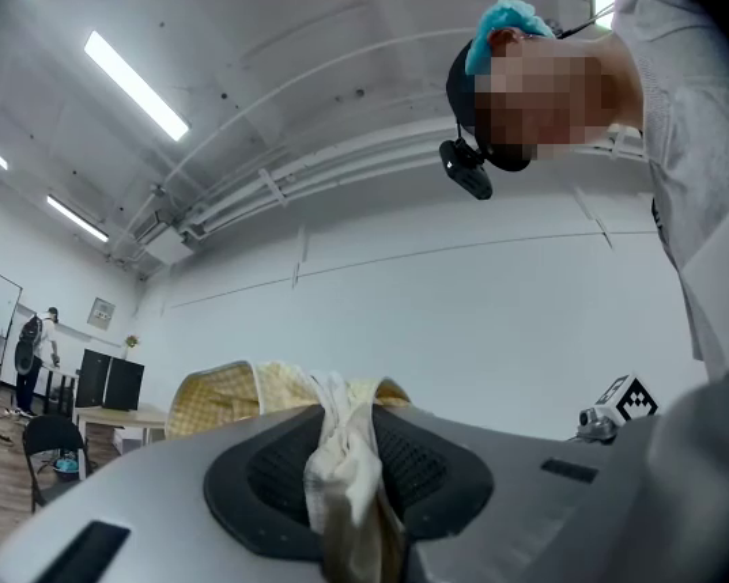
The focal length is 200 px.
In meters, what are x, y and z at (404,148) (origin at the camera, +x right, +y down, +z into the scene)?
(0.298, -1.016, 1.317)

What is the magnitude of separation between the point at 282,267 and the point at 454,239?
1442 mm

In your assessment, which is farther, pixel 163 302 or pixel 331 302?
pixel 163 302

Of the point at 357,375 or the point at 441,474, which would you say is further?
the point at 357,375

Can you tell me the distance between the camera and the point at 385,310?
1298mm

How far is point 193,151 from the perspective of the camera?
4.172 ft

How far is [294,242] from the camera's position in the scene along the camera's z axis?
1896mm

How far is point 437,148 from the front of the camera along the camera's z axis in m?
1.293

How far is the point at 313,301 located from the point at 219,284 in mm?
1371

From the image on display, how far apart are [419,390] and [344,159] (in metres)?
1.643

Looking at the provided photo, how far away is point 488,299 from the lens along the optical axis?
113.6cm

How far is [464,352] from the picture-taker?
1.050m

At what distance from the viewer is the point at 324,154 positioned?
1.322 m

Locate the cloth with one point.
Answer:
(344,470)

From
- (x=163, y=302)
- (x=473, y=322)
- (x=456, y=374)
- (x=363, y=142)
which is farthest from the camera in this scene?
(x=163, y=302)

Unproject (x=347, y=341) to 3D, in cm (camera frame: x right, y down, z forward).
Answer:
(-10.6, 32.0, 127.5)

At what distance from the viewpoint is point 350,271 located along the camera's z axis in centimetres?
152.3

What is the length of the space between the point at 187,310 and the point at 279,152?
216.2 cm
